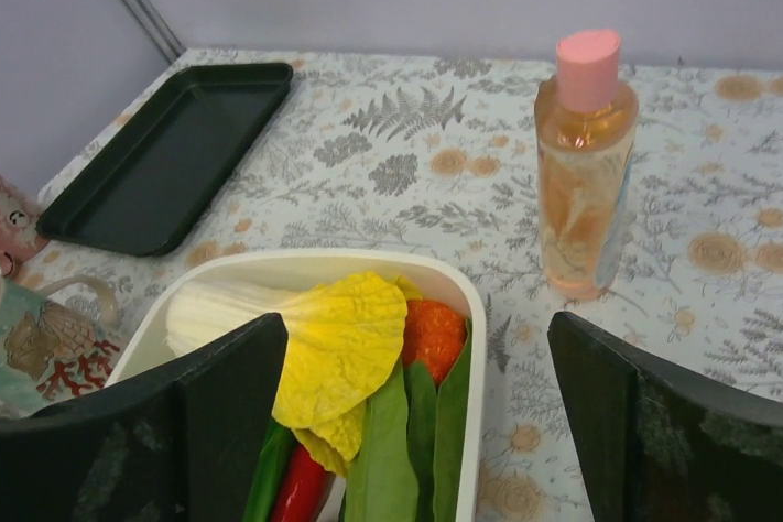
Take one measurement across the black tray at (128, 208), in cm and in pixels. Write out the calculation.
Real span ≈ 34.1 cm
Opposite edges: (94, 247), (263, 64)
Span in pixels = √((263 − 94)² + (247 − 64)²) = 249 px
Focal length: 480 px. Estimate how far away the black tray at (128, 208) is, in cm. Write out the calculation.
Depth = focal length × real span / span in pixels = 480 × 34.1 / 249 = 65.7 cm
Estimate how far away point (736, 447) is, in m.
0.062
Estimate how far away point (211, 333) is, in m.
0.339
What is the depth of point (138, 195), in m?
0.620
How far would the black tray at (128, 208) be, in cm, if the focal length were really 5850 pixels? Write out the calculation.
Depth = focal length × real span / span in pixels = 5850 × 34.1 / 249 = 801.1 cm
